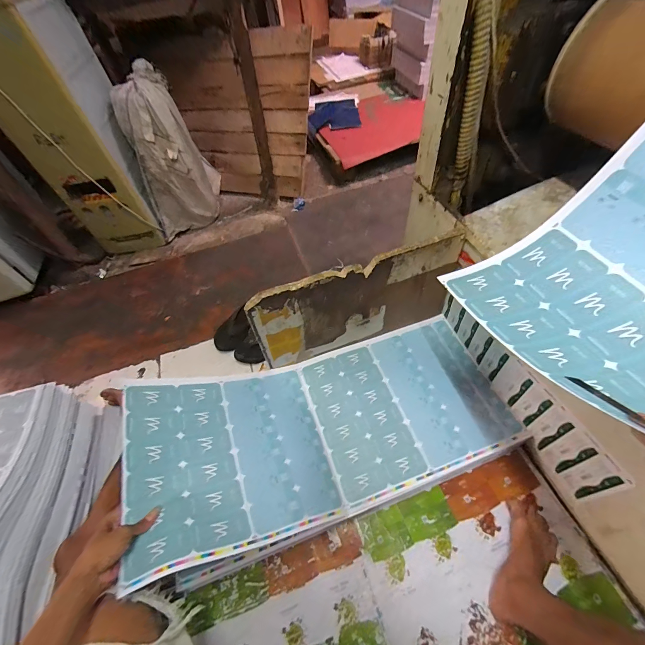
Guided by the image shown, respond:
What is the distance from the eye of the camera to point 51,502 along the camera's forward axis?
68.2 centimetres

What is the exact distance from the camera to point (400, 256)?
660 mm

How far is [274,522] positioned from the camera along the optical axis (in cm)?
55.4

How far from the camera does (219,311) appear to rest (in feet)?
4.09

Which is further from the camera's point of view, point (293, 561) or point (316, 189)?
point (316, 189)

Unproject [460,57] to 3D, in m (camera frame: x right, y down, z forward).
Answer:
(0.246, -0.474, 0.557)

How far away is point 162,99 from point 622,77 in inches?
51.64

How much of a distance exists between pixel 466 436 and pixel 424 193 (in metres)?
0.60

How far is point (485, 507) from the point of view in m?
0.68

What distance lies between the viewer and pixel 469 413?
736 millimetres

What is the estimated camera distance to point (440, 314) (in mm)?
887

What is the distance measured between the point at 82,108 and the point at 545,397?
157.6 centimetres

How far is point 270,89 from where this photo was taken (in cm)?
126.6

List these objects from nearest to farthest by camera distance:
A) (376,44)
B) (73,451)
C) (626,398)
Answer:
1. (626,398)
2. (73,451)
3. (376,44)

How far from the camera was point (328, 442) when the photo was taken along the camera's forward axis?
2.346 ft

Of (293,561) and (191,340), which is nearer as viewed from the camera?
(293,561)

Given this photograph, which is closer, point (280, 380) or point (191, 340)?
point (280, 380)

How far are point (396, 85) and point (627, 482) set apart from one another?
2410 mm

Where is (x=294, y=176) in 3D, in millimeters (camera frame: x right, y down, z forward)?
(-134, -707, 1513)

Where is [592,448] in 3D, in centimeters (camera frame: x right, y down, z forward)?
(48.7, 22.7, 56.2)

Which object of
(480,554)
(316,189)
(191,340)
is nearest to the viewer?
(480,554)

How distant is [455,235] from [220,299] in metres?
0.91

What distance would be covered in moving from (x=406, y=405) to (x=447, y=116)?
636 millimetres
